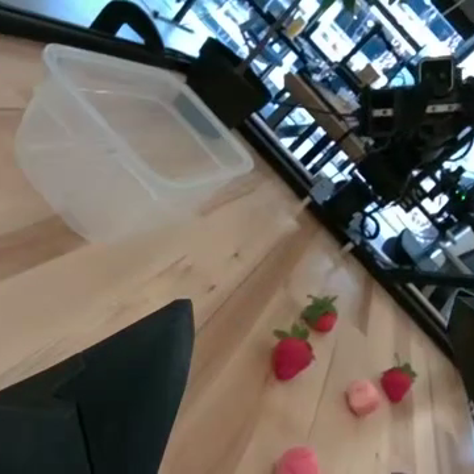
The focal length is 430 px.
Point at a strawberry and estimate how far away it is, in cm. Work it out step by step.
Pixel: (294, 350)
Endpoints: (273, 355), (311, 347)
Span in pixels = sqrt((311 - 273)^2 + (355 - 347)^2) = 39 px
Real span ≈ 3.4 cm
Depth = focal length * real span / span in pixels = 430 * 3.4 / 39 = 37.5 cm
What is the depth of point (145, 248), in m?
0.341
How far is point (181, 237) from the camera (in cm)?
38.8
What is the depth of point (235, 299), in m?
0.389
